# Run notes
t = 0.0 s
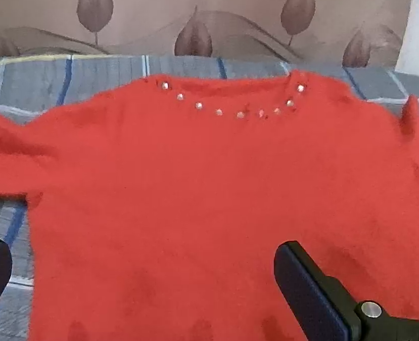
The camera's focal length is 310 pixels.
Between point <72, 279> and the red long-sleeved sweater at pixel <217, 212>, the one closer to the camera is point <72, 279>.
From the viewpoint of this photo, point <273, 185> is twenty-six centimetres away.
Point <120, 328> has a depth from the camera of sixteen centimetres.
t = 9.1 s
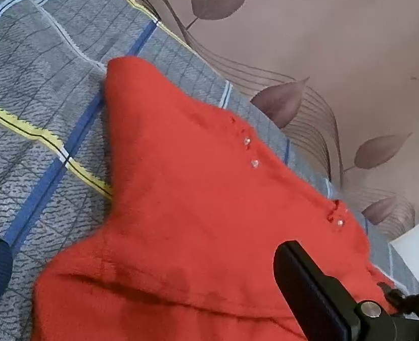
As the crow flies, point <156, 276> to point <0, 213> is seven centimetres.
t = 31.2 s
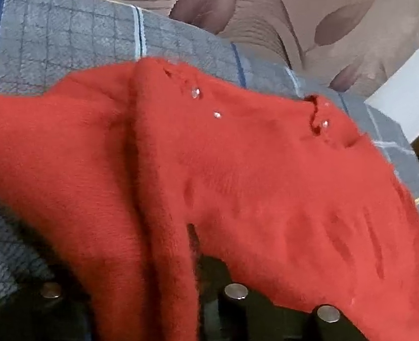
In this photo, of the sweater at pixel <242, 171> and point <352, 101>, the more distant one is point <352, 101>.
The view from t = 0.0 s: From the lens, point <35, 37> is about thirty-seven centimetres away.
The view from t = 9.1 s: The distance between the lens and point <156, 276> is thirteen centimetres.
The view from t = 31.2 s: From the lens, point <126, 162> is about twelve centimetres away.
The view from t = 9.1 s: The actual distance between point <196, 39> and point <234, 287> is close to twenty-eight centimetres.
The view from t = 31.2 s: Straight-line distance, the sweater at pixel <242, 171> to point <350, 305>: ten centimetres.
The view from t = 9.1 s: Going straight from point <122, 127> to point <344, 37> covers twenty-eight centimetres.
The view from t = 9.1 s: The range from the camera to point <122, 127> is seventeen centimetres.
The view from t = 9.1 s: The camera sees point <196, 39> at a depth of thirty-four centimetres.
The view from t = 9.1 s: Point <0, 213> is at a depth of ten centimetres.
